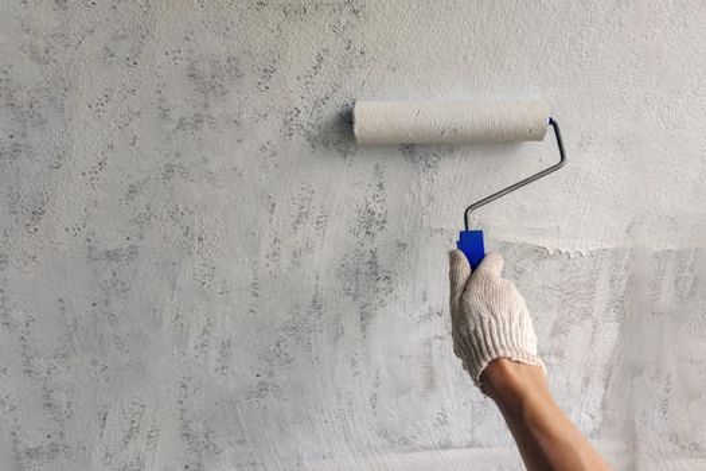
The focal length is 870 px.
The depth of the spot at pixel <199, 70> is 1029 millimeters.
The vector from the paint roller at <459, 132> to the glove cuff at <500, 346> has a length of 257 millimeters.
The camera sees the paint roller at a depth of 1034 millimeters.
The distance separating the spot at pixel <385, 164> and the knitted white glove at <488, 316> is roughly 231 millimeters.
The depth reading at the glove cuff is 997 millimeters.
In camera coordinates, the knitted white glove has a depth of 1004 millimeters.
